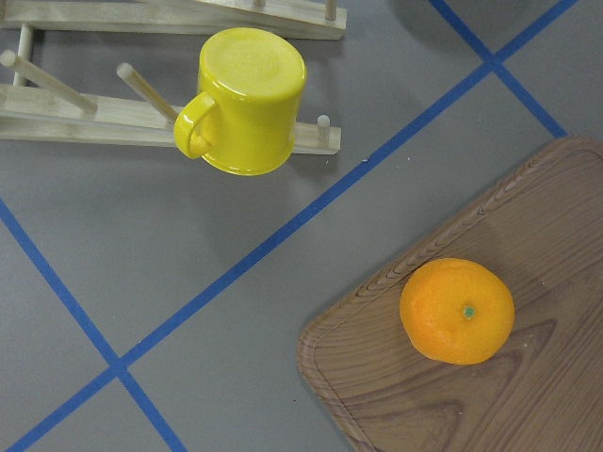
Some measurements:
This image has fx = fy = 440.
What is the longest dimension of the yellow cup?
It measures roughly 0.092m.
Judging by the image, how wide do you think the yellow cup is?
Around 0.064m across.
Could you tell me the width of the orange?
Maybe 0.074m.
